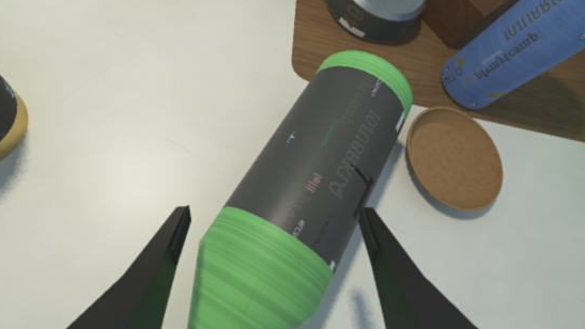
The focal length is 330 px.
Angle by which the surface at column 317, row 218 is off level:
9°
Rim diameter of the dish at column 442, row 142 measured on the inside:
83 mm
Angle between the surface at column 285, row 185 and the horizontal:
25°
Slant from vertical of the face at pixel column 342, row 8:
0°
